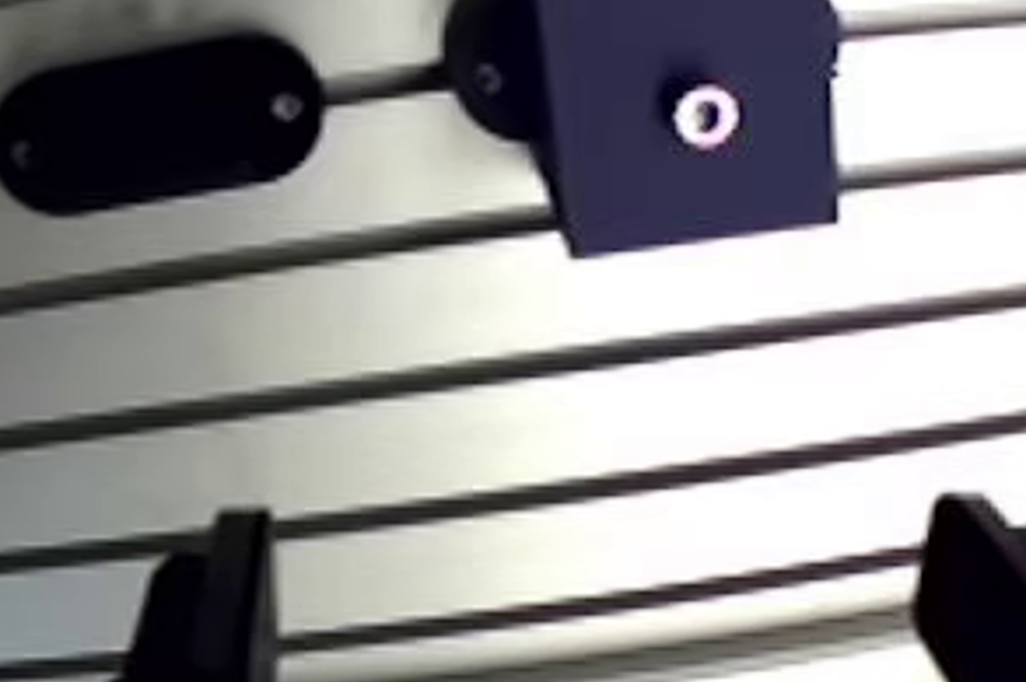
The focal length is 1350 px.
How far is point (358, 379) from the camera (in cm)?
44.7
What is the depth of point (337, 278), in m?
0.427
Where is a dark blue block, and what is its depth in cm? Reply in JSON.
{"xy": [677, 75], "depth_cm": 32.4}
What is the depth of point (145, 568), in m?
0.478
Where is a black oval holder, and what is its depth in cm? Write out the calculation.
Location: (155, 124)
Endpoints: (141, 42), (167, 197)
Span in the image = sqrt((167 - 141)**2 + (197 - 42)**2) = 157 px
Actual span ~ 4.8 cm
Depth = focal length * actual span / span in the image = 1350 * 4.8 / 157 = 41.3 cm
